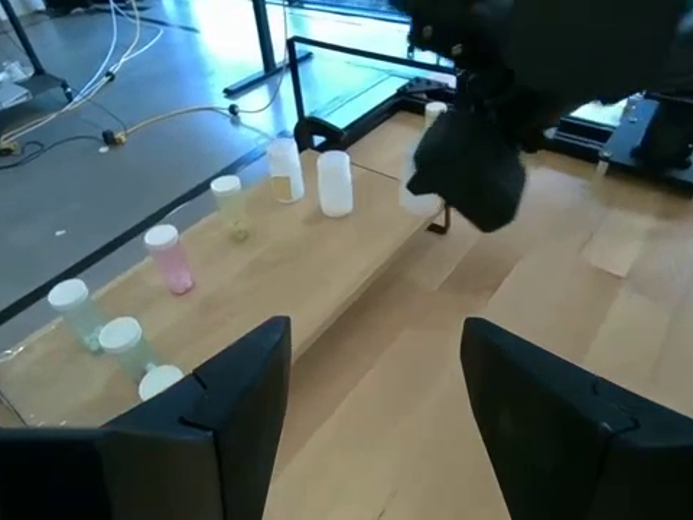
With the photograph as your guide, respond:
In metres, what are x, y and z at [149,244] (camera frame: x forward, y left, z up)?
(0.373, 0.160, 0.012)

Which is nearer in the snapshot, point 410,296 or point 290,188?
point 410,296

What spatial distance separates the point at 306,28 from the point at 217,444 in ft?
12.514

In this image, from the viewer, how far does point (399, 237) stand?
1.483ft

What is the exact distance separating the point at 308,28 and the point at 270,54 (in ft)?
2.061

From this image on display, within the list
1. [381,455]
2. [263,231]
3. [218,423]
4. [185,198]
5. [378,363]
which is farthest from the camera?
[185,198]

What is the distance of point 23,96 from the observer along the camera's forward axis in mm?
2747

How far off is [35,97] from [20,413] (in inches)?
126.01

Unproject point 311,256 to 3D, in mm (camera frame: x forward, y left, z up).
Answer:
(440, 34, 3)

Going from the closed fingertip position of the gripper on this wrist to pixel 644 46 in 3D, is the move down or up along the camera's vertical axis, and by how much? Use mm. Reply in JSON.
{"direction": "up", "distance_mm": 95}

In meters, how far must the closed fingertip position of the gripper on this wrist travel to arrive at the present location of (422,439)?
0.272

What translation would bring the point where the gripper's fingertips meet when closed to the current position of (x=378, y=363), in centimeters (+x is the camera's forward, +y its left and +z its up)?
(29.4, -2.1, -6.9)

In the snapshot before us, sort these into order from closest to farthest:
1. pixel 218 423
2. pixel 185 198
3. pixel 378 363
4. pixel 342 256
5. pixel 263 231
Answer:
pixel 218 423, pixel 378 363, pixel 342 256, pixel 263 231, pixel 185 198

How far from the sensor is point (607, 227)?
0.519 meters

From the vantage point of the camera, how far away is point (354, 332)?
1.409 feet

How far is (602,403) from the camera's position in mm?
67

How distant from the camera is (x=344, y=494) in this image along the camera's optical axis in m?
0.325

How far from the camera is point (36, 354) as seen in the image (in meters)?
0.370

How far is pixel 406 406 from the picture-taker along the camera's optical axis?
0.372 meters

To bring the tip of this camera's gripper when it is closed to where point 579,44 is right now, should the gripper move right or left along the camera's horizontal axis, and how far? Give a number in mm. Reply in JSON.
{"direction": "right", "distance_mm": 80}

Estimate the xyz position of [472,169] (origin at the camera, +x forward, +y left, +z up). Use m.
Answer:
(0.239, -0.064, 0.046)

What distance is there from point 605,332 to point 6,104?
3.333 metres

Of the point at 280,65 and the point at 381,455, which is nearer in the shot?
the point at 381,455

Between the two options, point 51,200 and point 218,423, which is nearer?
point 218,423

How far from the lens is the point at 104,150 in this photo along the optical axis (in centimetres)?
246.9

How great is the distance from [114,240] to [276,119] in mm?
1157

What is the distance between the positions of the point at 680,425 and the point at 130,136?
2898 mm
